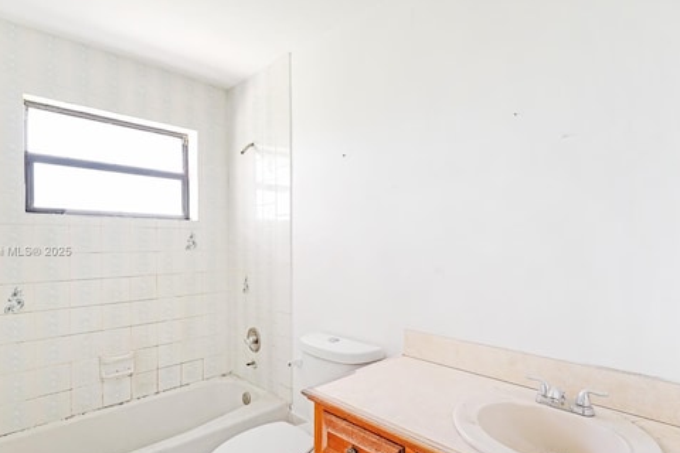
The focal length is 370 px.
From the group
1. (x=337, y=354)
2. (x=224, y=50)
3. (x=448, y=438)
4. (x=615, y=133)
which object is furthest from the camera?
(x=224, y=50)

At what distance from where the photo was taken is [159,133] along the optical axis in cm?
264

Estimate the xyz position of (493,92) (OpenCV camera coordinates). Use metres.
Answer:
(0.56, -0.48, 1.40)

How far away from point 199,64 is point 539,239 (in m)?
2.27

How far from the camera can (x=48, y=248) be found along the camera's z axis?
6.80ft

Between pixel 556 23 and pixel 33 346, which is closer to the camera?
pixel 556 23

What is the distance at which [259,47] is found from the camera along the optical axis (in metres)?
2.27

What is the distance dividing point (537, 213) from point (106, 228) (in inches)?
91.5

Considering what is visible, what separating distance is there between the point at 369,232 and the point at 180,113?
169 centimetres

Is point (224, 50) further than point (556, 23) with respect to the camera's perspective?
Yes

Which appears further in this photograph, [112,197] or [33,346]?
[112,197]

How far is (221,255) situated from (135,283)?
0.62 metres

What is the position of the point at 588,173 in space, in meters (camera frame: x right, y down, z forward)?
(0.77, -0.16, 1.16)

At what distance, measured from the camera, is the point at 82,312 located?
7.06ft

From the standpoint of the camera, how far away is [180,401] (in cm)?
241

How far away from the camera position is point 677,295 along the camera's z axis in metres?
0.99

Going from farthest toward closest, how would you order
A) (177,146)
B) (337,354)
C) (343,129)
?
1. (177,146)
2. (343,129)
3. (337,354)

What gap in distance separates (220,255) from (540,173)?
2.22 metres

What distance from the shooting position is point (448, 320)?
1471 millimetres

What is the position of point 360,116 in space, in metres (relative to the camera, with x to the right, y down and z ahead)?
(0.10, -0.53, 1.87)

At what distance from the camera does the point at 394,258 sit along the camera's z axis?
168cm

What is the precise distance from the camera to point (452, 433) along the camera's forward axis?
3.01 feet

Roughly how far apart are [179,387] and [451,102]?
2.41 metres
